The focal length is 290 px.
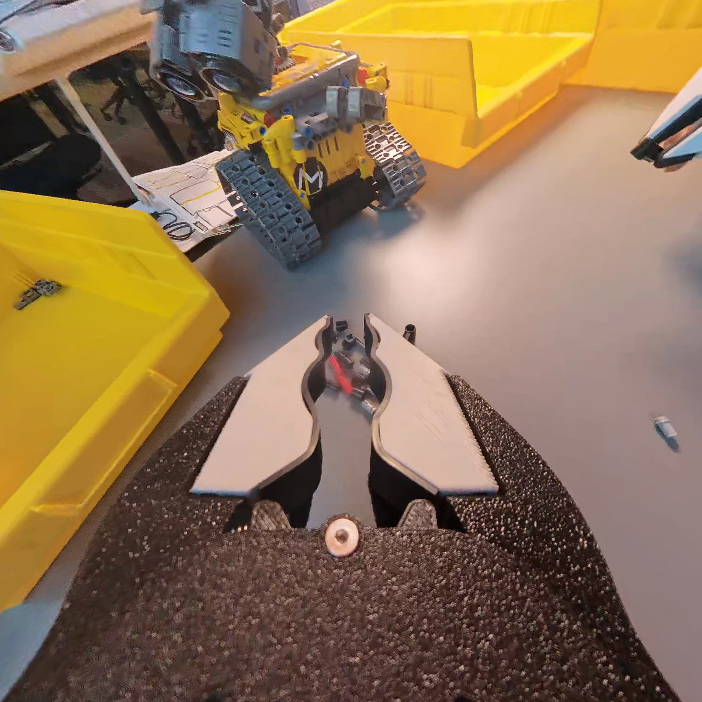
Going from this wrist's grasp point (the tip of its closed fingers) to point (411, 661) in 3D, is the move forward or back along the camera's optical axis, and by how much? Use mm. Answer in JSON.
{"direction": "back", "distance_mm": 113}

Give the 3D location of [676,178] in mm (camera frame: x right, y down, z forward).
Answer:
(275, -146, 249)

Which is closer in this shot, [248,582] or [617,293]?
[248,582]

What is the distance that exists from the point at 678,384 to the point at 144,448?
1.073 feet

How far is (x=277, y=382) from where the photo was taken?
9.3cm

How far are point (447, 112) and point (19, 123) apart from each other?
2162 millimetres

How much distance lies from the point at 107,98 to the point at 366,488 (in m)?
4.700

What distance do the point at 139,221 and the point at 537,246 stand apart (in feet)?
0.909

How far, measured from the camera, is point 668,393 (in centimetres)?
16.2

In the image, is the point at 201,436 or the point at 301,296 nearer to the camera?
the point at 201,436

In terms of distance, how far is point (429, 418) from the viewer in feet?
0.266

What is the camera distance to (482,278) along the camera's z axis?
0.752ft

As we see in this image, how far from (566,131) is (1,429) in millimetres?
585

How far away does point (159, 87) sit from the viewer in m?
2.319

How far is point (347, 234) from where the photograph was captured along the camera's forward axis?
286 millimetres

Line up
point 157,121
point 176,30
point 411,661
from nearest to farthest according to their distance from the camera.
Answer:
1. point 411,661
2. point 176,30
3. point 157,121

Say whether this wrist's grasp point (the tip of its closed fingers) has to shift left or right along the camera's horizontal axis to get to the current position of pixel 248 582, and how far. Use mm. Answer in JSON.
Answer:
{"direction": "left", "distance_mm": 16}

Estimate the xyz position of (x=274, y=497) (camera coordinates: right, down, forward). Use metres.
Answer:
(-0.017, 0.032, 0.065)

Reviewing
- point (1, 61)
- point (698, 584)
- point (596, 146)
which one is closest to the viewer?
point (698, 584)

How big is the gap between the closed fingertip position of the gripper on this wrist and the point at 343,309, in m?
0.087

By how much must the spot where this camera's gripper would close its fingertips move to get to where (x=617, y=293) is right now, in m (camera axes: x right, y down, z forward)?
(0.182, -0.025, 0.049)

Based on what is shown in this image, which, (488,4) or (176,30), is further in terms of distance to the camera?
(488,4)

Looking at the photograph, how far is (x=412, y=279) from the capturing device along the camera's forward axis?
0.241m

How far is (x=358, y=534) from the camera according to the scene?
5.3 cm

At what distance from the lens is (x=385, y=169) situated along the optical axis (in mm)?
253

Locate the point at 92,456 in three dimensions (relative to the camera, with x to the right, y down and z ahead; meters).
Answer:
(-0.136, 0.055, 0.155)

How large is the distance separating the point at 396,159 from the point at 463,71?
8.1cm
